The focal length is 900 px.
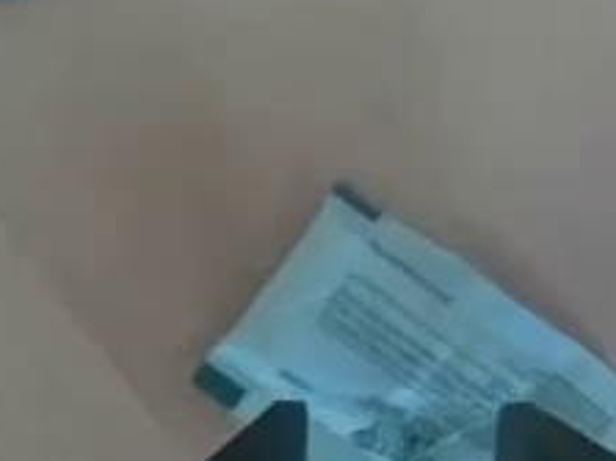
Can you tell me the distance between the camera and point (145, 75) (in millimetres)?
111

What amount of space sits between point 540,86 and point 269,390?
0.171 ft

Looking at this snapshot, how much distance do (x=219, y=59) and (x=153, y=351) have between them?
0.038 m

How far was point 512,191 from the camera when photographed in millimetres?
116

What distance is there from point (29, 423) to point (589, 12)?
0.089m

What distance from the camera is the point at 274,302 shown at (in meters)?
0.115

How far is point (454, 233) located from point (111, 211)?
1.72 inches

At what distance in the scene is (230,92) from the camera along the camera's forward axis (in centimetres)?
11.2

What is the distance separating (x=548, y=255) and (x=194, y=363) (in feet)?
0.158

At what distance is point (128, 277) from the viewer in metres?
0.114

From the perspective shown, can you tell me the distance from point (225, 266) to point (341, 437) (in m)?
0.028

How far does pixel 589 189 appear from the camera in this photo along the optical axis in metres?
0.117

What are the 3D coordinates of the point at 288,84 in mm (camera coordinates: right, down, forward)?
(-2, -18, 113)

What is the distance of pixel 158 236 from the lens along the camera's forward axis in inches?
4.46

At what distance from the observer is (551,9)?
0.114m

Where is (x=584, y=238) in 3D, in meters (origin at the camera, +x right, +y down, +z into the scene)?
(0.036, 0.001, 0.118)

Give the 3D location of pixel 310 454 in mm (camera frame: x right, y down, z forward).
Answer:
(0, 30, 117)

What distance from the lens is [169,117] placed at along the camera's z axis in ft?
0.368
